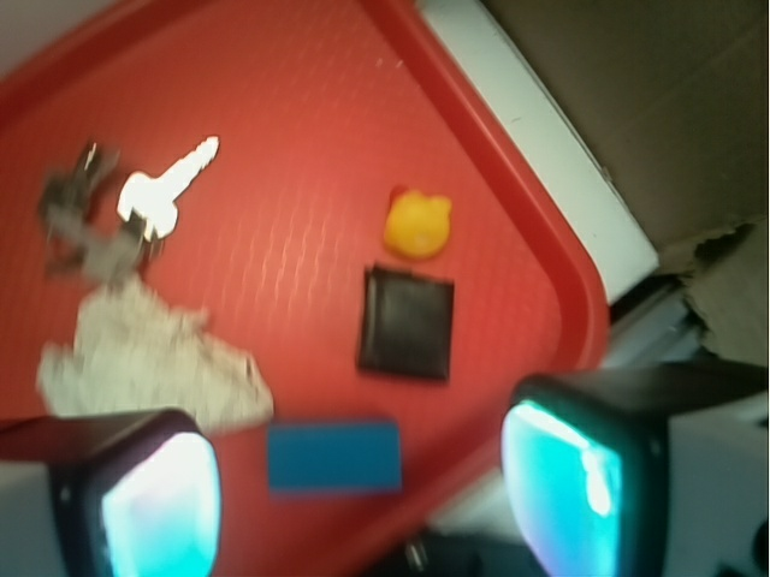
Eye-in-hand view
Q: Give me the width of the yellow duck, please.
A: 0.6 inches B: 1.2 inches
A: B: 1.2 inches
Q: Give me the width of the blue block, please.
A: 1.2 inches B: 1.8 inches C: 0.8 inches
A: A: 1.2 inches
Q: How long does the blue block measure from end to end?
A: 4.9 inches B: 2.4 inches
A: B: 2.4 inches
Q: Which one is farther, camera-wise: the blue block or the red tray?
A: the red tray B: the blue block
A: A: the red tray
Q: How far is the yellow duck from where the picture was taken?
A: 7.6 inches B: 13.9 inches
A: A: 7.6 inches
